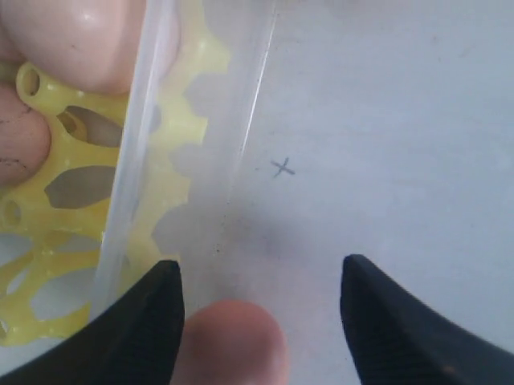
TCP line-up move for the brown egg at 26,139 - 85 millimetres left / 35 millimetres up.
the brown egg at 26,139 along-axis offset from the fingertips - 41 millimetres.
